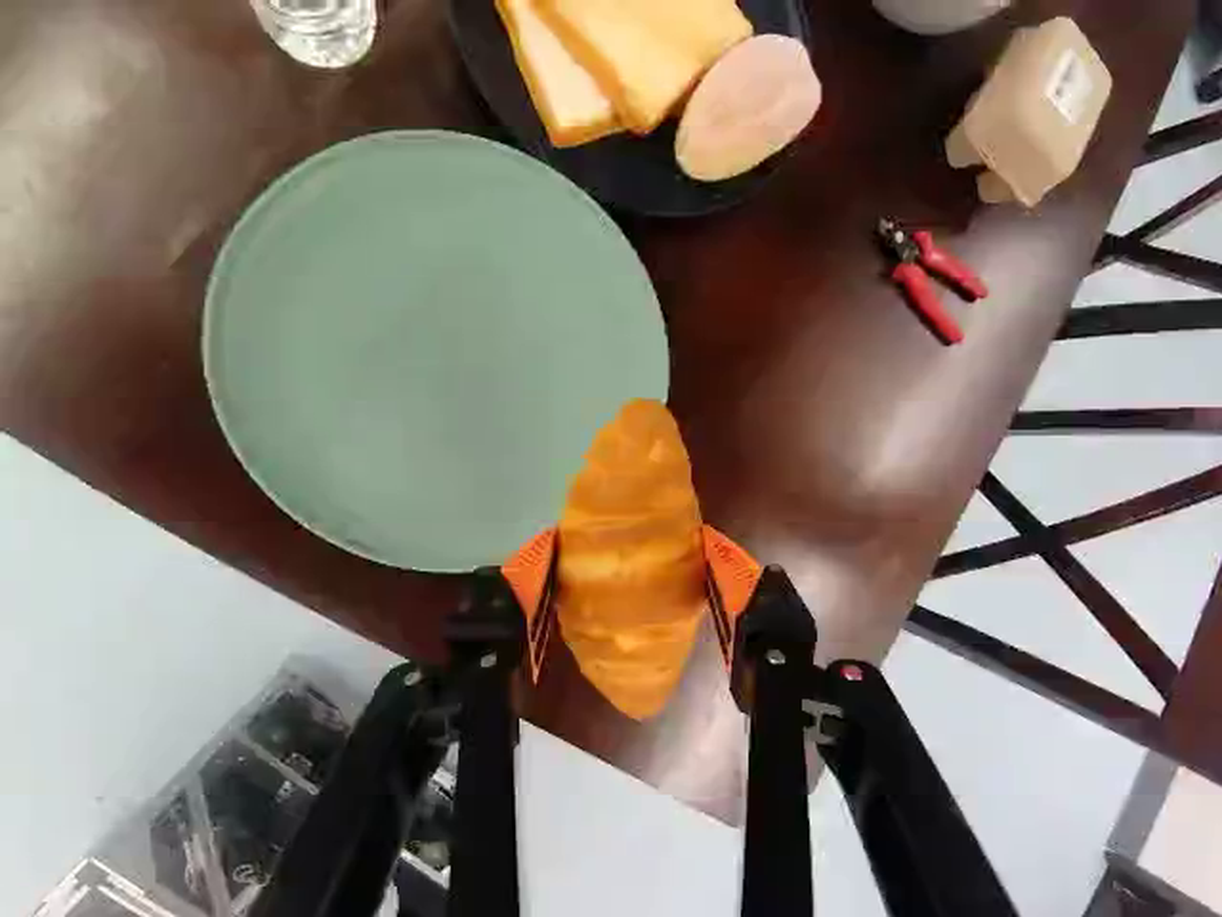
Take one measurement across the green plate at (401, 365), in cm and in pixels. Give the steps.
Physical span ≈ 25.1 cm
Endpoints: (279, 503), (566, 180)
Span in the image = √((566 − 279)² + (503 − 180)²) = 432 px
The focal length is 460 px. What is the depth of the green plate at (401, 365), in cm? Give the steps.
Depth = focal length × physical span / span in the image = 460 × 25.1 / 432 = 26.7 cm
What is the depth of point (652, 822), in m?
1.101
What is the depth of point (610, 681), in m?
0.181
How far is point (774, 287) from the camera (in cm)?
34.8
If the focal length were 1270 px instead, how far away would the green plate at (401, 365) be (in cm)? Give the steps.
Depth = focal length × physical span / span in the image = 1270 × 25.1 / 432 = 73.8 cm
